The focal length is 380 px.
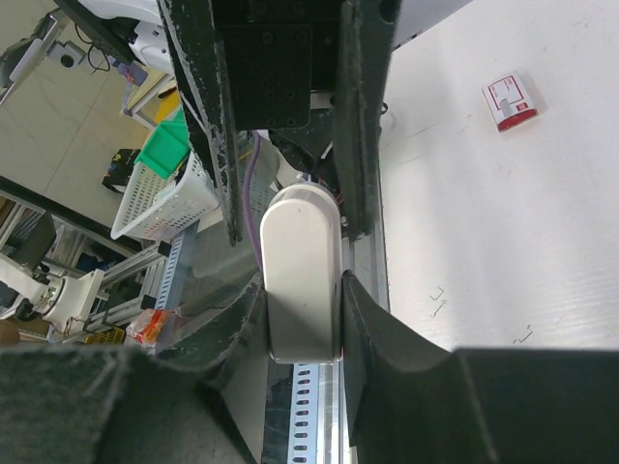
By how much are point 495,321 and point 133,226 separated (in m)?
0.649

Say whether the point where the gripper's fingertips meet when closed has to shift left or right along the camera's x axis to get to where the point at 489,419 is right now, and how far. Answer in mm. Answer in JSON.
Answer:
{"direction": "right", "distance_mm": 17}

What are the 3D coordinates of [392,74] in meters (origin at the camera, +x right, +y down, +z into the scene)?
(0.127, -0.250, 0.586)

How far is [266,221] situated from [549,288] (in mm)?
288

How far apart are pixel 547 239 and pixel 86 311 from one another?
0.918m

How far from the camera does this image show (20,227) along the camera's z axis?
7.498 feet

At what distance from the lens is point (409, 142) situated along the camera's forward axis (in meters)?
0.491

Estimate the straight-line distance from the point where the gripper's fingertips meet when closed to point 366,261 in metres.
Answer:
0.309

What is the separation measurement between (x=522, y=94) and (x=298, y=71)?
0.332 m

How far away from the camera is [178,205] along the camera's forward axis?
70.6 centimetres

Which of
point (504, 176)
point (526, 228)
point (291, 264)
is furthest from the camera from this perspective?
point (504, 176)

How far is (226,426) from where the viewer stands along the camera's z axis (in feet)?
0.210

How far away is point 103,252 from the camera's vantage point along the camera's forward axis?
260.0 cm

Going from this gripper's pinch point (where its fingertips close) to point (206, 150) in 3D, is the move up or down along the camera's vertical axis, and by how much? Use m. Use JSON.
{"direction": "up", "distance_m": 0.057}

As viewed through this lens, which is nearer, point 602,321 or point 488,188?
point 602,321

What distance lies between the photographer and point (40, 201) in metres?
2.219

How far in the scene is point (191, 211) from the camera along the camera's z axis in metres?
0.738

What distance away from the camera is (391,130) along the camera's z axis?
1.723 feet

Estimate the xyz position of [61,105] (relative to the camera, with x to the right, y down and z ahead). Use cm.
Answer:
(-162.2, -83.7, 241.9)

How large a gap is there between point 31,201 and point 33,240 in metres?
0.421

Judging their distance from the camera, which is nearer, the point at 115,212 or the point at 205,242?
the point at 205,242

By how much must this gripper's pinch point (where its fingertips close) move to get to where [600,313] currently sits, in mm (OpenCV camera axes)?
(218, 41, 129)

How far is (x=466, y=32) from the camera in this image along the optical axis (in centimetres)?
51.8

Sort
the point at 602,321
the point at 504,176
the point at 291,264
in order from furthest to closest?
the point at 504,176
the point at 602,321
the point at 291,264

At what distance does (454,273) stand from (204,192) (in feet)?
1.584

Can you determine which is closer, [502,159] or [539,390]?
[539,390]

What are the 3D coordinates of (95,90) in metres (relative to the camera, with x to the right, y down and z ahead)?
(-1.511, -1.011, 2.609)
